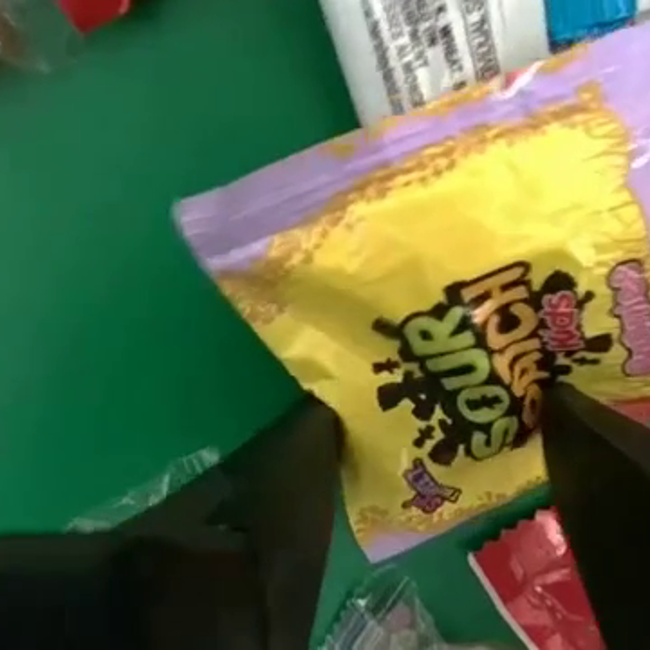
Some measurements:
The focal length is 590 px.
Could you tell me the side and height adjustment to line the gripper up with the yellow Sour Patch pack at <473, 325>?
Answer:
0.4 cm right, then 2.4 cm up
